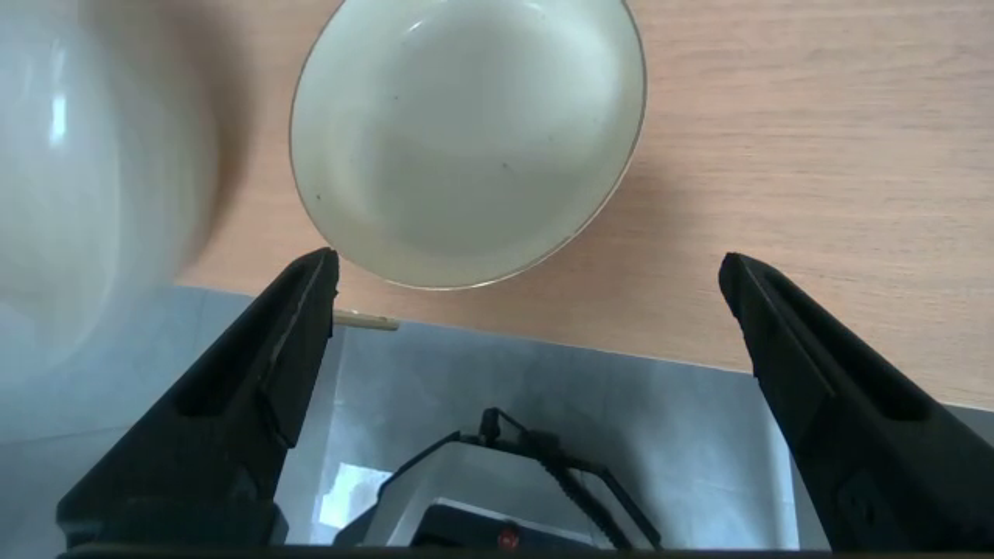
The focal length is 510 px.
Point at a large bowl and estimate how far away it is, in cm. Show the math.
Pixel: (471, 100)
Endpoints: (291, 144), (636, 144)
Size in the image = 636 - 291 = 345 px
Real size ≈ 13.6 cm
Depth = focal length * real size / size in the image = 510 * 13.6 / 345 = 20.1 cm
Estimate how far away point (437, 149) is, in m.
0.227
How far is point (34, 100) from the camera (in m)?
0.237
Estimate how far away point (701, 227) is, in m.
0.196
